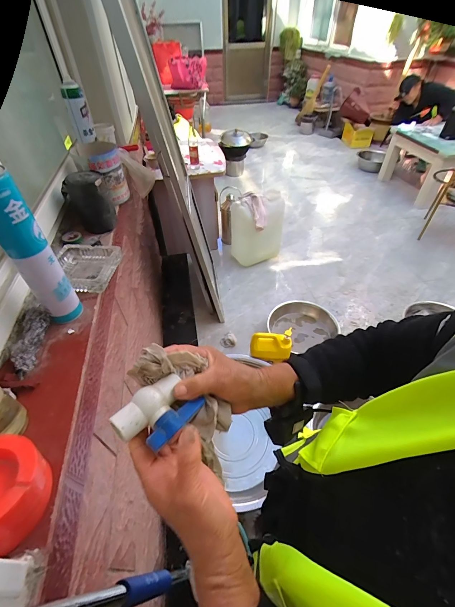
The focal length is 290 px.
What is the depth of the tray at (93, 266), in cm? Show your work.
Edge pixels: (57, 257), (121, 257)
Physical span ≈ 15.7 cm
Span in the image = 121 − 57 = 64 px
Distance = focal length × physical span / span in the image = 290 × 15.7 / 64 = 71.1 cm
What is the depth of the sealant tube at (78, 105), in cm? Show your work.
Edge pixels: (66, 77), (90, 143)
Physical span ≈ 22.9 cm
Span in the image = √((90 − 66)² + (143 − 77)²) = 70 px
Distance = focal length × physical span / span in the image = 290 × 22.9 / 70 = 94.9 cm
